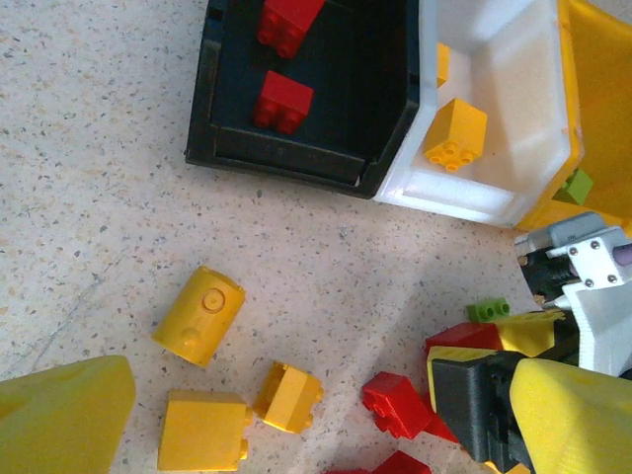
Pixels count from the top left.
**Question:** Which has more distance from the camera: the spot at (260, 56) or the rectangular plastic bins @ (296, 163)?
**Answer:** spot at (260, 56)

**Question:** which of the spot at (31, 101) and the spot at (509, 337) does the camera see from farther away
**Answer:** spot at (509, 337)

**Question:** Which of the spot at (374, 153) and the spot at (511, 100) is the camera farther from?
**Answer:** spot at (511, 100)

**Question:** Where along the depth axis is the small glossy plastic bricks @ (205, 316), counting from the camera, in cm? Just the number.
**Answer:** 20.0

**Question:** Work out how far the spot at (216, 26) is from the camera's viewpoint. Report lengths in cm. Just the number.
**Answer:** 18.2

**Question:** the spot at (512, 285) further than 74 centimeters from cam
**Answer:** no

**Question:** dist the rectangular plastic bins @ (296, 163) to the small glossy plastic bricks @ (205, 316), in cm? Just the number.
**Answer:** 10.2

